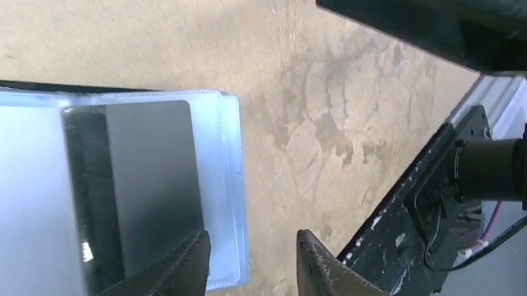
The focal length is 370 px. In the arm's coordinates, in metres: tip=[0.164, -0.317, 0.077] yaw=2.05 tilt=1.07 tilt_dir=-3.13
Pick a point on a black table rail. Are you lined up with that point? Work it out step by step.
Black table rail: pixel (412, 220)
Going straight down, the gripper lands at: (176, 228)
Gap right in the image: about 0.239 m
Gap up in the image: about -0.002 m
Image right, in the arm's axes = (cos(yaw), sin(yaw)) = (cos(2.05), sin(2.05)) = (-0.461, 0.887)
Image up, in the arm's axes = (-sin(yaw), cos(yaw)) = (-0.887, -0.461)
Move = gap right * image right + gap up * image up = 0.239 * (-0.461, 0.887) + (-0.002) * (-0.887, -0.461) = (-0.108, 0.213) m
Goal = tip + move = (0.164, -0.317) + (-0.108, 0.213) = (0.056, -0.104) m
Length of the move = sqrt((-0.108)^2 + 0.213^2) = 0.239 m
Lined up (within 0.02 m)? 0.239 >= 0.02, so no
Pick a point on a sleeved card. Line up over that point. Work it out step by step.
Sleeved card: pixel (148, 182)
Going straight down, the gripper lands at: (176, 228)
Gap right in the image: about -0.024 m
Gap up in the image: about 0.024 m
Image right, in the arm's axes = (cos(yaw), sin(yaw)) = (cos(2.05), sin(2.05)) = (-0.461, 0.887)
Image up, in the arm's axes = (-sin(yaw), cos(yaw)) = (-0.887, -0.461)
Move = gap right * image right + gap up * image up = -0.024 * (-0.461, 0.887) + 0.024 * (-0.887, -0.461) = (-0.010, -0.032) m
Goal = tip + move = (0.164, -0.317) + (-0.010, -0.032) = (0.154, -0.349) m
Length of the move = sqrt((-0.010)^2 + (-0.032)^2) = 0.034 m
Lined up to begin with (within 0.02 m)? 0.034 >= 0.02, so no
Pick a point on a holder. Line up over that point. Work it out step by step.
Holder: pixel (18, 193)
Going straight down, the gripper lands at: (176, 228)
Gap right in the image: about -0.073 m
Gap up in the image: about 0.018 m
Image right, in the arm's axes = (cos(yaw), sin(yaw)) = (cos(2.05), sin(2.05)) = (-0.461, 0.887)
Image up, in the arm's axes = (-sin(yaw), cos(yaw)) = (-0.887, -0.461)
Move = gap right * image right + gap up * image up = -0.073 * (-0.461, 0.887) + 0.018 * (-0.887, -0.461) = (0.018, -0.073) m
Goal = tip + move = (0.164, -0.317) + (0.018, -0.073) = (0.182, -0.390) m
Length of the move = sqrt(0.018^2 + (-0.073)^2) = 0.075 m
Lined up to begin with (within 0.02 m)? 0.075 >= 0.02, so no
